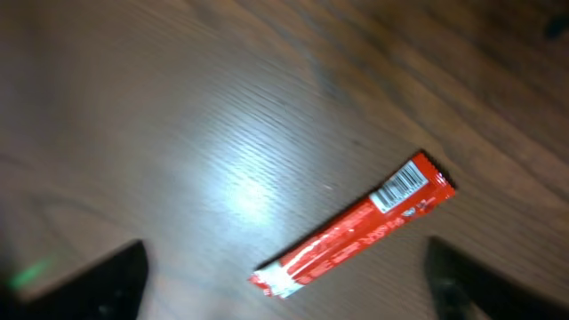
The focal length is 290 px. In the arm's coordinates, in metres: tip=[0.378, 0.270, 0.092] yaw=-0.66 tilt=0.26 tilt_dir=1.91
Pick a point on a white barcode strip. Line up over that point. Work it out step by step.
White barcode strip: at (407, 180)
Spot straight below the gripper: (316, 168)
Gap right in the picture: about 0.057 m
Gap up in the picture: about -0.003 m
Picture right, in the arm's axes = (cos(yaw), sin(yaw)) = (cos(-0.66), sin(-0.66)) = (0.790, -0.613)
Picture up, in the arm's axes = (-sin(yaw), cos(yaw)) = (0.613, 0.790)
Move = gap right * picture right + gap up * picture up = 0.057 * (0.790, -0.613) + (-0.003) * (0.613, 0.790) = (0.043, -0.037) m
Goal = tip + move = (0.378, 0.270) + (0.043, -0.037) = (0.421, 0.233) m
Length of the move = sqrt(0.043^2 + (-0.037)^2) = 0.057 m
Lined up to begin with (within 0.02 m)? 0.057 >= 0.02, so no
